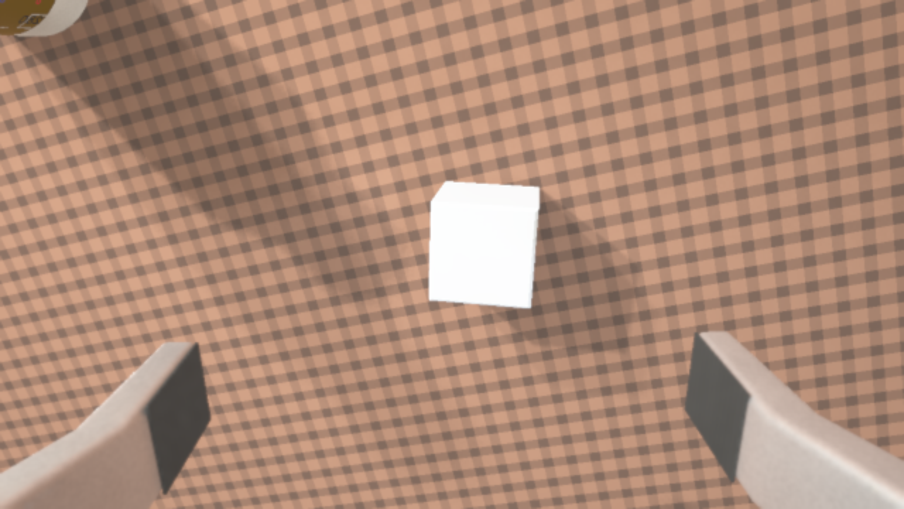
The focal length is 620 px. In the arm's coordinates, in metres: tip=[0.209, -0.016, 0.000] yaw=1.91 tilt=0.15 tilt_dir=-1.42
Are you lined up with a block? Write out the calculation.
Block: pixel (483, 243)
Spot straight below the gripper: (479, 267)
Offset right in the image ≈ 0.002 m
Offset up in the image ≈ 0.008 m
Image right, in the arm's axes = (cos(yaw), sin(yaw)) = (cos(1.91), sin(1.91)) = (-0.333, 0.943)
Image up, in the arm's axes = (-sin(yaw), cos(yaw)) = (-0.943, -0.333)
Move = offset right · image right + offset up · image up = 0.002 · (-0.333, 0.943) + 0.008 · (-0.943, -0.333) = (-0.008, -0.001) m
New position = tip + move = (0.209, -0.016) + (-0.008, -0.001) = (0.201, -0.017) m
Length of the move = √((-0.008)² + (-0.001)²) = 0.008 m
Lined up (within 0.02 m)? 0.008 < 0.02, so yes
